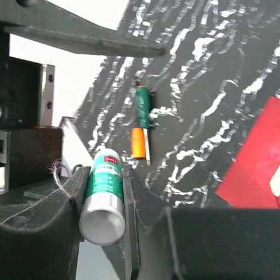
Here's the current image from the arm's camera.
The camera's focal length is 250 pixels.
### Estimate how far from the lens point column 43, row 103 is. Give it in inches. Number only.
7.3

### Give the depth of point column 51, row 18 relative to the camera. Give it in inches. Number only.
5.0

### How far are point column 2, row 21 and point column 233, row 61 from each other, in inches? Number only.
14.5

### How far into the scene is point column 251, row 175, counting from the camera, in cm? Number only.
37.4

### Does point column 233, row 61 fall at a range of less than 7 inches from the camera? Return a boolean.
false

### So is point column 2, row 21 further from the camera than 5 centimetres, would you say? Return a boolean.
true

